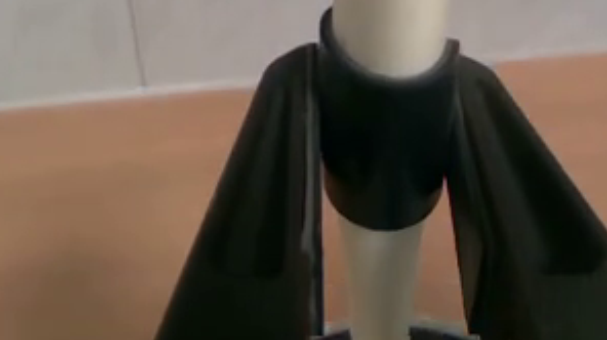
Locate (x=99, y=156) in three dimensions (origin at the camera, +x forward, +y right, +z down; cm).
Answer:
(61.2, -18.3, -1.3)

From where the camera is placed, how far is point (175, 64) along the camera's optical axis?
0.711 meters

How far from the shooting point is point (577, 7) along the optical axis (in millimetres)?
777

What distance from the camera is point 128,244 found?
1.756 feet

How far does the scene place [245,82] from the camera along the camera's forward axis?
714 millimetres

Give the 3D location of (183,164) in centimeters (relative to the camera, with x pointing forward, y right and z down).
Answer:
(60.7, -10.7, -0.6)

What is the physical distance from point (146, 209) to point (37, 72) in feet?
0.751

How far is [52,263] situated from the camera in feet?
1.701

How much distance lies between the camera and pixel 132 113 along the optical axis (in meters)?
0.659

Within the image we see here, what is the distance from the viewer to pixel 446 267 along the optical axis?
47.6 centimetres

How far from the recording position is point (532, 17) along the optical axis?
77.2 cm

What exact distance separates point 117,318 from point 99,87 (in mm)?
301

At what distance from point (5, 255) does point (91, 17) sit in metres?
0.253

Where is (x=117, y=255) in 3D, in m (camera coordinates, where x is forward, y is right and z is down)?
(0.528, -0.142, 0.064)

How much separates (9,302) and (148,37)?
304 millimetres

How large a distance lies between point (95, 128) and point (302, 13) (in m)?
0.239

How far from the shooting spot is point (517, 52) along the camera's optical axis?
793 millimetres
